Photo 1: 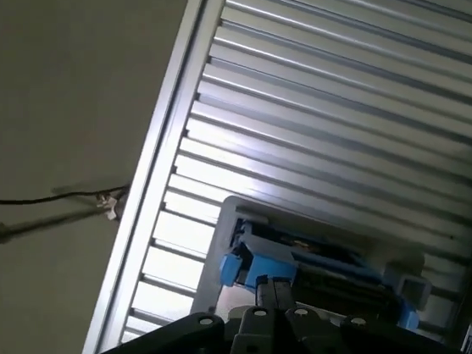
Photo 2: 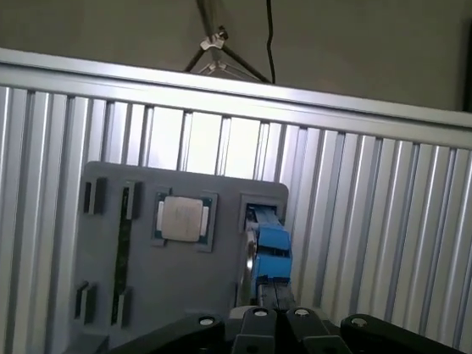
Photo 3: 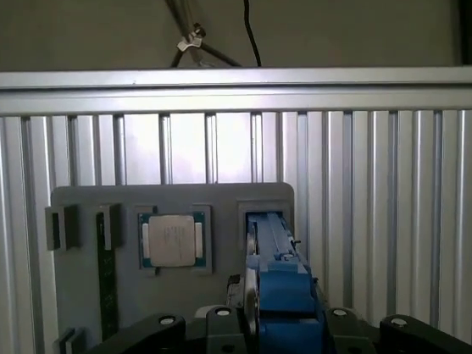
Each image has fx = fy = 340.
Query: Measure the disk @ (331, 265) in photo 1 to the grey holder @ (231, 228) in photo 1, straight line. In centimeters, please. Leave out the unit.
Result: 13.3
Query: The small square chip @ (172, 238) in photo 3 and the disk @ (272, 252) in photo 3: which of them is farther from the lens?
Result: small square chip
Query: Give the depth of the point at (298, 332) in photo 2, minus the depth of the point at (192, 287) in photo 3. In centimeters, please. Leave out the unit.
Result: -18.8
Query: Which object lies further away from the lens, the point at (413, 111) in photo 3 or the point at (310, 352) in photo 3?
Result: point at (413, 111) in photo 3
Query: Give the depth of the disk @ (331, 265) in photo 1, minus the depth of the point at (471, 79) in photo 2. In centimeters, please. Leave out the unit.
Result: -84.8
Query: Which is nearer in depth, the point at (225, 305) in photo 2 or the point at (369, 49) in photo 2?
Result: point at (225, 305) in photo 2
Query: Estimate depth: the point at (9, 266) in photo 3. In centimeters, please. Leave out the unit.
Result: 29.5
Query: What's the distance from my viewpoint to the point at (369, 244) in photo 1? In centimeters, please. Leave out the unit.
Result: 33.7
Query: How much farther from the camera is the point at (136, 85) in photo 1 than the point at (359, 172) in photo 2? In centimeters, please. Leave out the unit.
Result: 78.2
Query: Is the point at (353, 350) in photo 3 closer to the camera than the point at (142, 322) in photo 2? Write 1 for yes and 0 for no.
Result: 1
